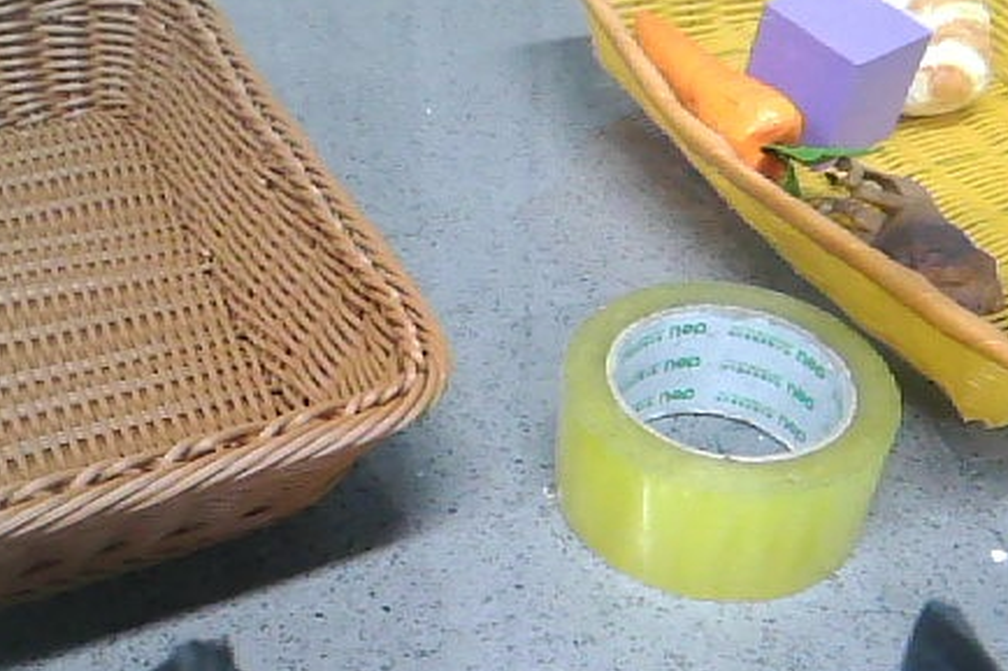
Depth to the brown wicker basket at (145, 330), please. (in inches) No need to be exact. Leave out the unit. 16
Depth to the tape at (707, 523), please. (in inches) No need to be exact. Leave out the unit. 13
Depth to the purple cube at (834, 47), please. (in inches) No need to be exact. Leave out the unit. 20
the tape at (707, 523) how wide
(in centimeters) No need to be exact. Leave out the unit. 10
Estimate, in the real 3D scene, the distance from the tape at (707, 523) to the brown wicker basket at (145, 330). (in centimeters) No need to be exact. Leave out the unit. 22
